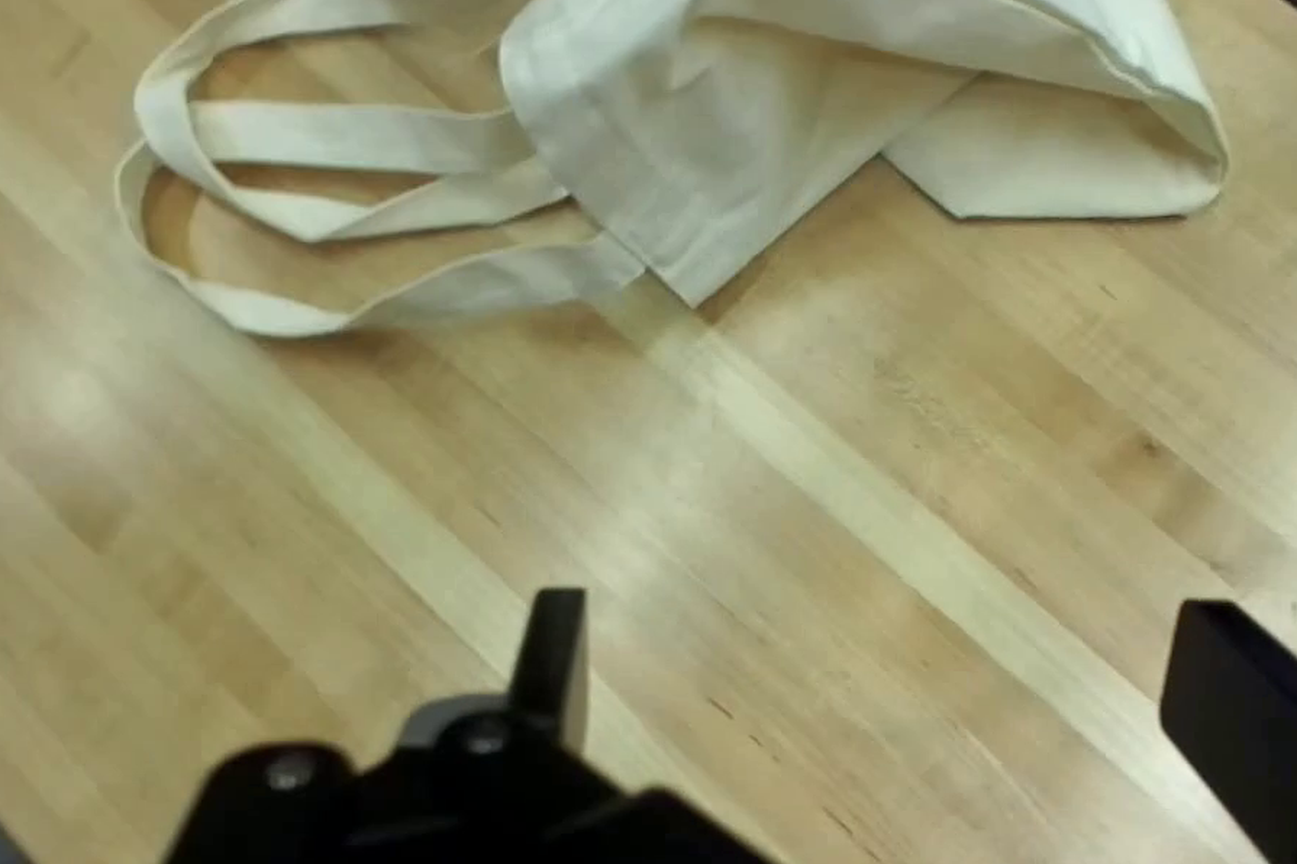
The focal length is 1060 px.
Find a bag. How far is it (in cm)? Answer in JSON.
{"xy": [697, 112], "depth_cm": 36.7}
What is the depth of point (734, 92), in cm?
37.0
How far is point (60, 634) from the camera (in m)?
0.434
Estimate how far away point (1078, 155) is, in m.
0.429
